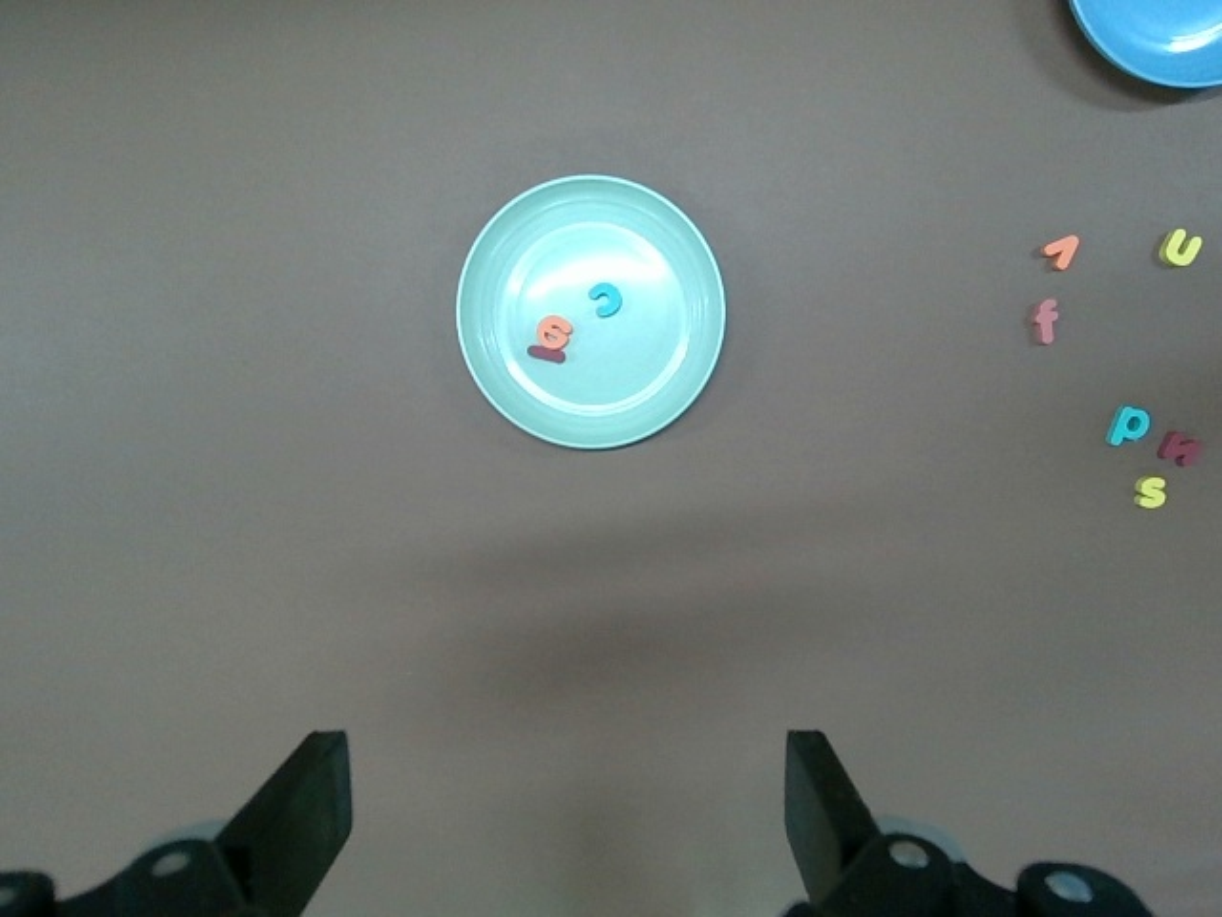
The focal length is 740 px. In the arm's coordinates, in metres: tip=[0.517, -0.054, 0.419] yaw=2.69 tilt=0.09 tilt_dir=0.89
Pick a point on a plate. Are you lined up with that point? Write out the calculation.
Plate: at (592, 295)
Where the gripper would land: (615, 451)
Offset right in the picture ~ -0.015 m
Offset up in the picture ~ 0.120 m
Picture right, in the arm's axes = (cos(yaw), sin(yaw)) = (cos(2.69), sin(2.69)) = (-0.900, 0.436)
Picture up, in the arm's axes = (-sin(yaw), cos(yaw)) = (-0.436, -0.900)
Move = offset right * picture right + offset up * picture up = -0.015 * (-0.900, 0.436) + 0.120 * (-0.436, -0.900) = (-0.039, -0.115) m
Goal = tip + move = (0.517, -0.054) + (-0.039, -0.115) = (0.478, -0.169) m
Distance to move = sqrt((-0.039)**2 + (-0.115)**2) = 0.121 m
Lined up (within 0.02 m)? 0.121 >= 0.02, so no
